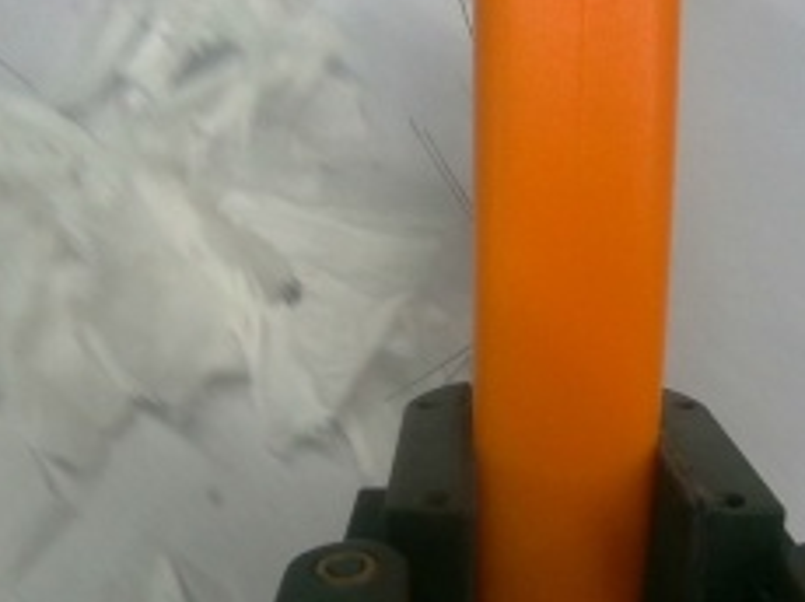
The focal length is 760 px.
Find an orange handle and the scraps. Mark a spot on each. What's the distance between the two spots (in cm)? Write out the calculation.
Orange handle: pixel (575, 250), depth ~ 8.0 cm
Scraps: pixel (145, 250), depth ~ 17.4 cm
Offset in the image plane ~ 8.9 cm
Depth offset = 17.4 - 8.0 = 9.4 cm
Distance = sqrt(offset in the image plane**2 + depth offset**2) = sqrt(8.9**2 + 9.4**2) = 12.9 cm
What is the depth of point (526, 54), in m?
0.08
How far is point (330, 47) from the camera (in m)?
0.19
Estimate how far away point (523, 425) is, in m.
0.09
